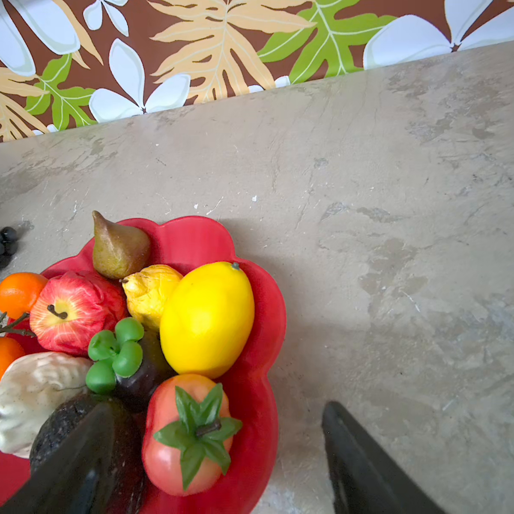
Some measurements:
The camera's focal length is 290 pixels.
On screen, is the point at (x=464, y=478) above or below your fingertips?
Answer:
below
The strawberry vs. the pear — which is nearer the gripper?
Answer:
the strawberry
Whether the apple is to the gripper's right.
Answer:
no
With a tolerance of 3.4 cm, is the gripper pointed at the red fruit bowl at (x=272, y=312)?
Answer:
no
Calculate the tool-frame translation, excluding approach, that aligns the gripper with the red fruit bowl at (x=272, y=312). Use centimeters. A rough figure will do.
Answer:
right: 4 cm, then down: 3 cm
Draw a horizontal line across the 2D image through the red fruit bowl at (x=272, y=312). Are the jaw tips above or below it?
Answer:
below
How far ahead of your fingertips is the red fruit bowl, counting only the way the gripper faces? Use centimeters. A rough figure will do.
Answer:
~10 cm
